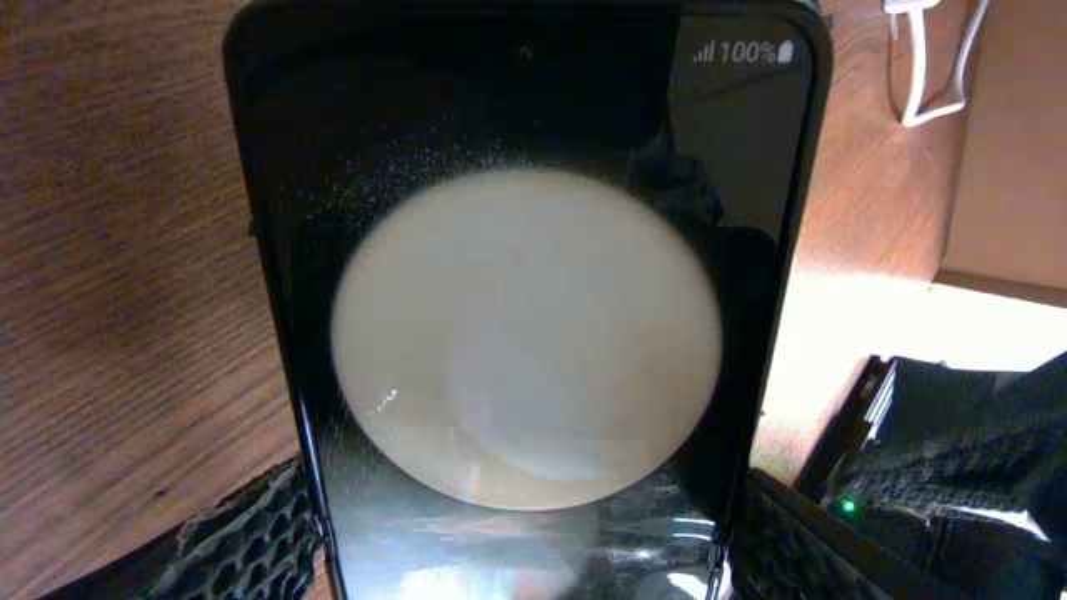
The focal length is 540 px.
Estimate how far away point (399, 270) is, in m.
0.074
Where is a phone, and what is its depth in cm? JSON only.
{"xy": [657, 97], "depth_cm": 6.7}
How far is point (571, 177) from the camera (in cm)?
7.1
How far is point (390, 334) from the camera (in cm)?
7.7
